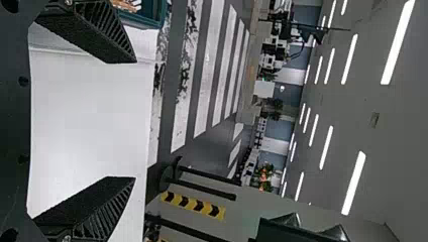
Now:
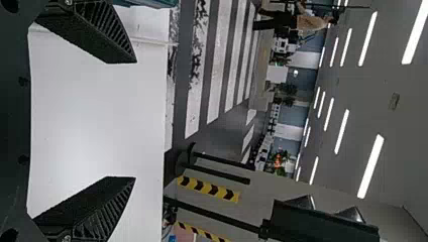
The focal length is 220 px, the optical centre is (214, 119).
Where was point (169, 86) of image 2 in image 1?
[155, 99]
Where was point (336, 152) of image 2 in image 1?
[321, 168]
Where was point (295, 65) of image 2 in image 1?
[281, 80]
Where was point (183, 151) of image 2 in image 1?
[168, 166]
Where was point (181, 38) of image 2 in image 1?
[170, 52]
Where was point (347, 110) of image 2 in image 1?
[331, 126]
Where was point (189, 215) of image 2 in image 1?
[172, 233]
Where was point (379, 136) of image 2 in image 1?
[361, 153]
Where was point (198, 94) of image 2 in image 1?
[185, 107]
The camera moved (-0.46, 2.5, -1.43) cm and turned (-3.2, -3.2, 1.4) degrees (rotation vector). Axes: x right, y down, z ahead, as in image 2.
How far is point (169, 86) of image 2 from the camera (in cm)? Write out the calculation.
In image 1: (155, 99)
Lens distortion: small
With the camera's turn undone = (155, 99) rotated by (3.2, 3.2, -1.4) degrees = (167, 88)
Disparity in x = 167 - 169 = -2 px, too small to triangulate
Depth ~ 214.7 cm
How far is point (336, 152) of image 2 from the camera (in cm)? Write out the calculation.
In image 1: (321, 168)
Lens distortion: small
With the camera's turn undone = (321, 168) rotated by (3.2, 3.2, -1.4) degrees = (336, 154)
Disparity in y = 154 - 152 = 2 px, too small to triangulate
Depth ~ 596.9 cm
